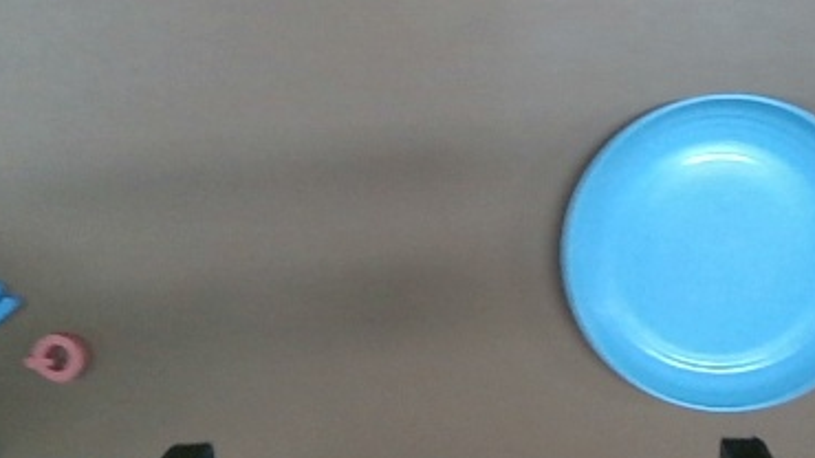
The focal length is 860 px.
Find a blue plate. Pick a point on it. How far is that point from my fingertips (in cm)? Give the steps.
Where the fingertips would meet: at (471, 452), depth ~ 16.4 cm
Blue plate: at (730, 225), depth ~ 53.3 cm
Forward = object depth - fingertip depth = 53.3 - 16.4 = 36.9 cm
Right of the fingertips ~ 13.8 cm
Down from the fingertips ~ -0.8 cm
Distance = sqrt(forward**2 + right**2 + down**2) = sqrt(36.9**2 + 13.8**2 + (-0.8)**2) = 39.4 cm
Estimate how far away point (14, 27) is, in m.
0.552
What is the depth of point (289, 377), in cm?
56.4
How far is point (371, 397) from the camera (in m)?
0.562
